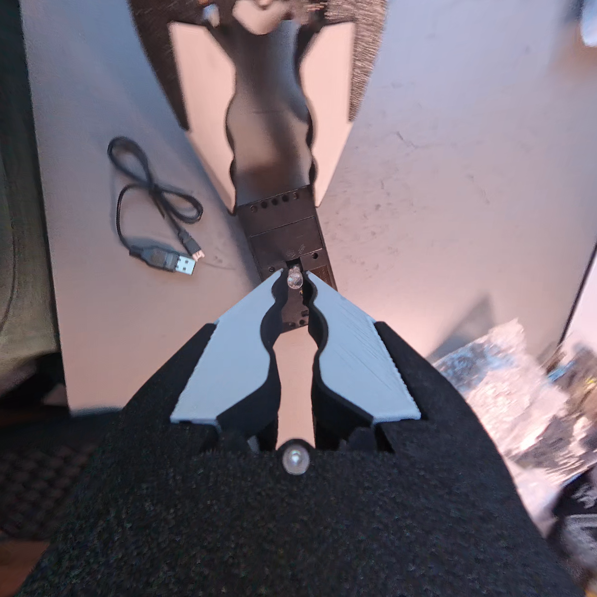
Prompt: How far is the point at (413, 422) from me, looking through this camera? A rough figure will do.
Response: 6 cm.

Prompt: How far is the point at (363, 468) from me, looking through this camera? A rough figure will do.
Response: 5 cm.

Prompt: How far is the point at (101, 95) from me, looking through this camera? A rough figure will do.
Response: 17 cm.

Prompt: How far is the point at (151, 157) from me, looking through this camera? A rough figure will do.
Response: 19 cm.

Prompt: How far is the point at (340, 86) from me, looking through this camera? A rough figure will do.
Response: 13 cm.

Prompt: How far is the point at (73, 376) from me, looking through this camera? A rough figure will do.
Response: 22 cm.

